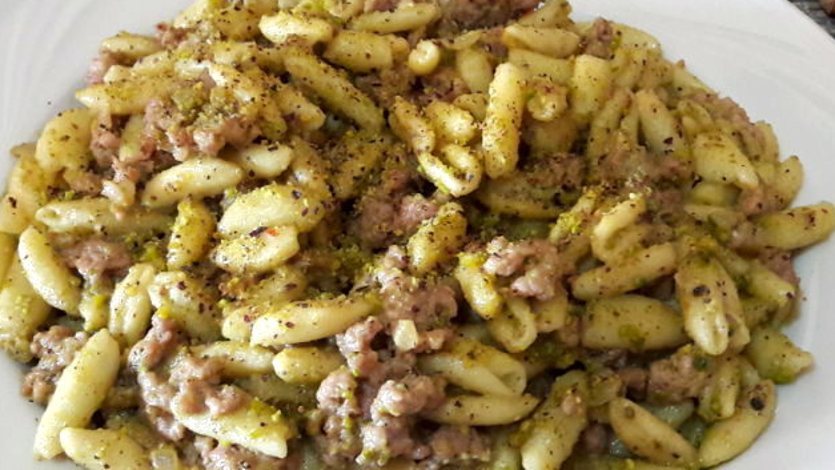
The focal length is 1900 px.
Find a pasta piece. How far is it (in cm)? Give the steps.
Location: (77, 393)
Edges: (39, 458), (112, 337)
Size in pixels = sqrt((112 - 39)^2 + (458 - 337)^2) = 141 px
Real size: about 3.3 cm
Distance from the camera = focal length * real size / size in pixels = 1900 * 3.3 / 141 = 44.5 cm
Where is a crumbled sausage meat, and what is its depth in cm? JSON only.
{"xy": [492, 5], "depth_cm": 51.6}
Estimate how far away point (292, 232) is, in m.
0.448
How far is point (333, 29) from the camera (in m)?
0.488
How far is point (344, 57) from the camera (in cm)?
48.5
